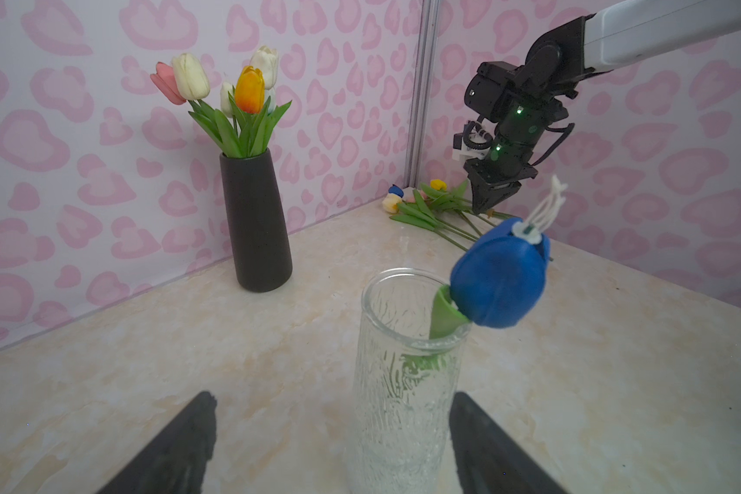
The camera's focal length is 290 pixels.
- How far should the jaws open to grab the black vase (millimetres)? Format: JSON
- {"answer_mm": 83}
- Please tell me how long the black vase is. Measure in millimetres. Format: JSON
- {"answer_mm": 203}
- Depth to the black vase, please. Measure in millimetres. Format: JSON
- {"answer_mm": 404}
- How far into the scene is the cream tulip at (190, 75), counting from the camera (millimetres)? Format: JSON
- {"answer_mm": 322}
- What's the depth to the orange tulip at (248, 95) (millimetres)? Format: JSON
- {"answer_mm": 316}
- Say how far the black vase at (248, 175) is from the orange tulip at (248, 95). Measure in millimetres. Format: JSON
- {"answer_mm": 110}
